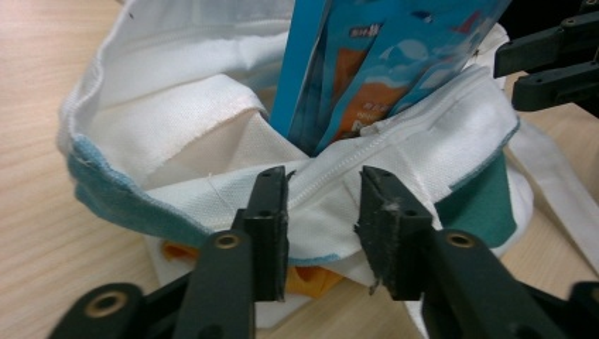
depth of the point at (57, 91)	19.5 cm
farther from camera (the point at (328, 119) vs the point at (365, 141))	the point at (328, 119)
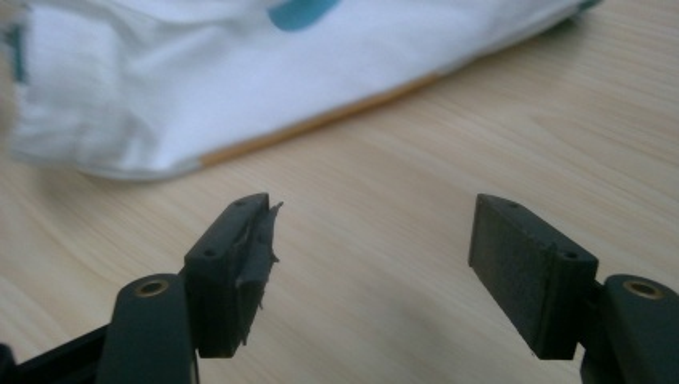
depth of the point at (465, 116)	18.4 cm
farther from camera (the point at (375, 212) vs the point at (420, 330))	the point at (375, 212)
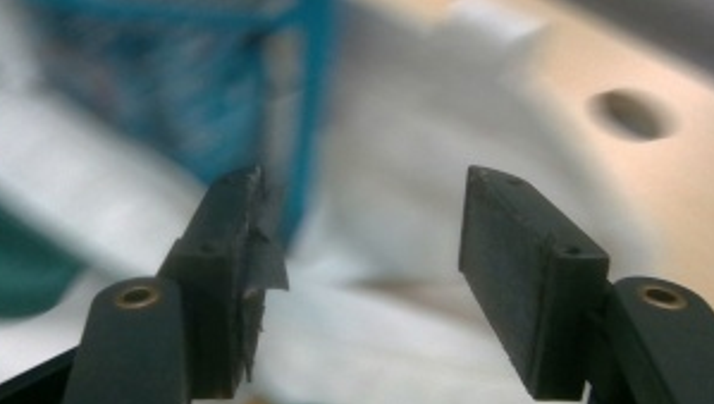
depth of the point at (636, 197)	32.7 cm
farther from camera (the point at (660, 247) vs the point at (540, 362))	the point at (660, 247)
